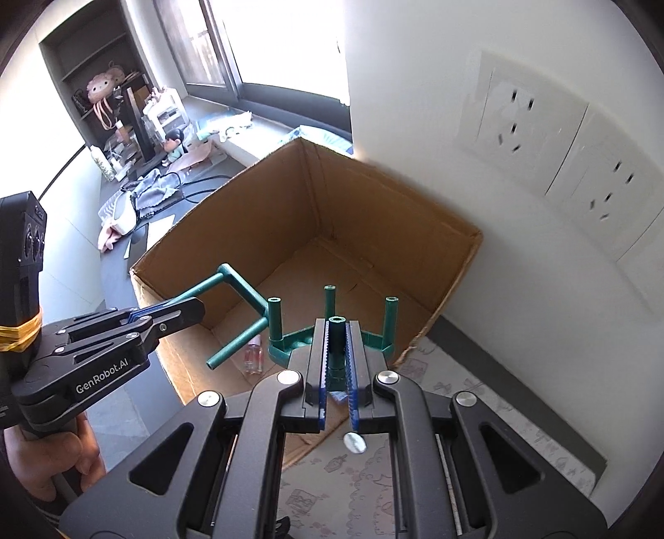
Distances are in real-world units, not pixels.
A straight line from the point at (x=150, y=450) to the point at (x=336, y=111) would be sixty centimetres long.
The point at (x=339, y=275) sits forty-three centimetres from the camera.
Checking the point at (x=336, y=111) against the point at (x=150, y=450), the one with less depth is the point at (x=150, y=450).
